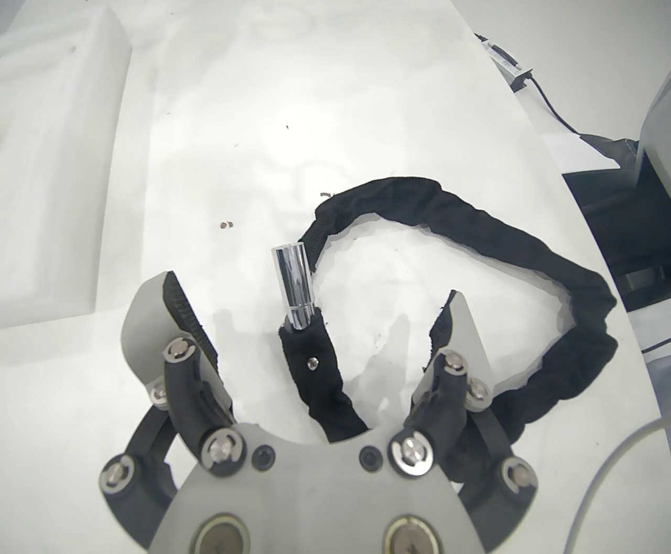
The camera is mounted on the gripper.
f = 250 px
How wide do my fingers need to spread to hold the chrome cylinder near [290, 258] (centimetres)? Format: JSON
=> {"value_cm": 1.7}
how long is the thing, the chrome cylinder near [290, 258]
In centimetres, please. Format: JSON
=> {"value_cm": 4.7}
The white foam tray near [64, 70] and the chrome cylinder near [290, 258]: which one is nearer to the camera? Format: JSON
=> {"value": "chrome cylinder"}
